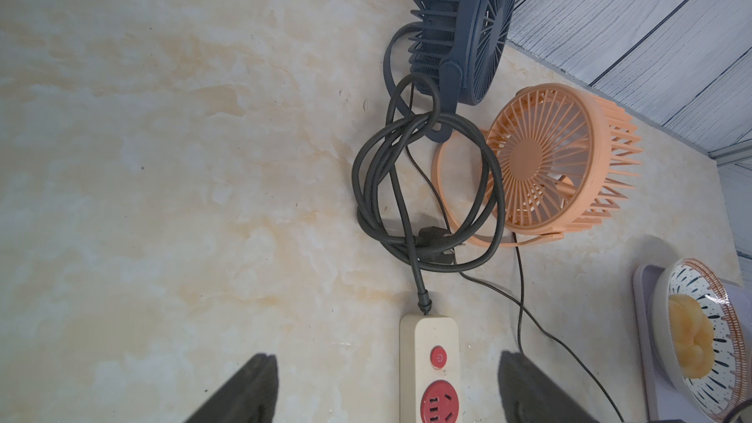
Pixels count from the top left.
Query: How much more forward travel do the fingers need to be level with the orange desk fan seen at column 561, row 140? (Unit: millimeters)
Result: The orange desk fan seen at column 561, row 140: 165 millimeters.
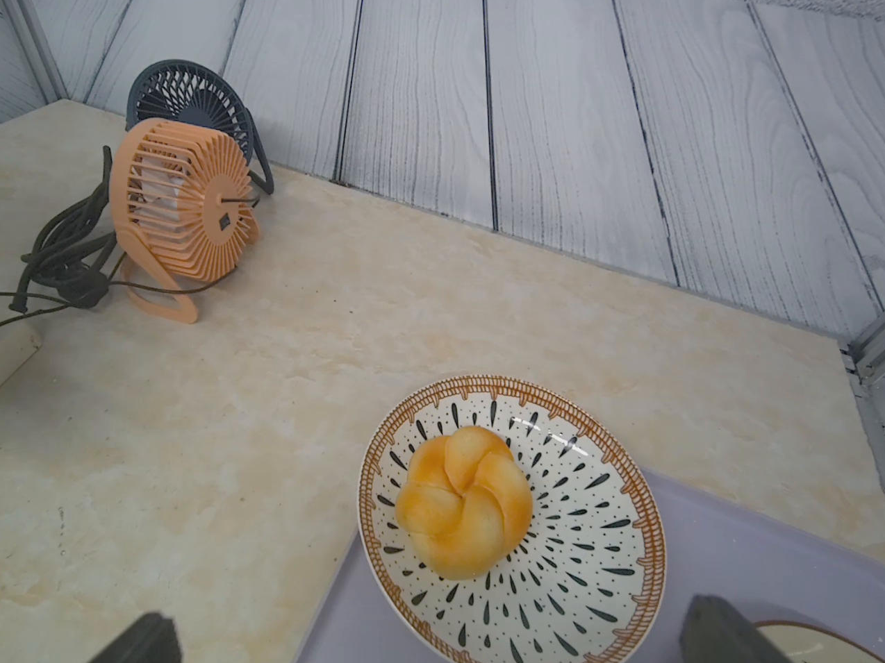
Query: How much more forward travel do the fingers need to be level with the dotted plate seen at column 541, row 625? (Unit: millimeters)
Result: The dotted plate seen at column 541, row 625: 122 millimeters.
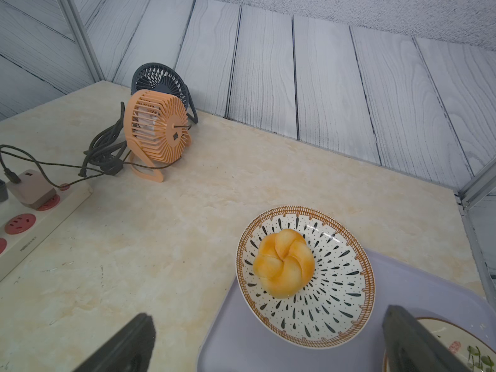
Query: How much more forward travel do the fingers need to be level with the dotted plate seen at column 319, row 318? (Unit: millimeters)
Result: The dotted plate seen at column 319, row 318: 123 millimeters.
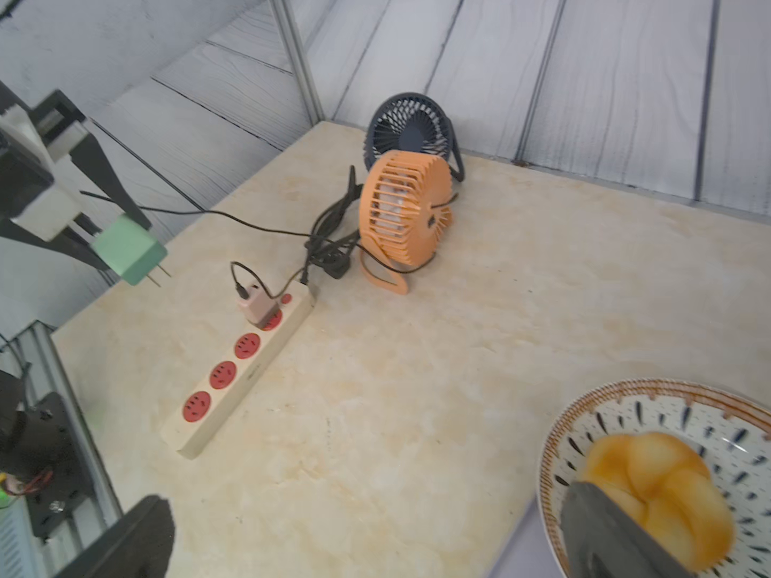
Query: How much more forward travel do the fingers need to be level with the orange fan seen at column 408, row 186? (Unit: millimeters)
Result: The orange fan seen at column 408, row 186: 353 millimeters.
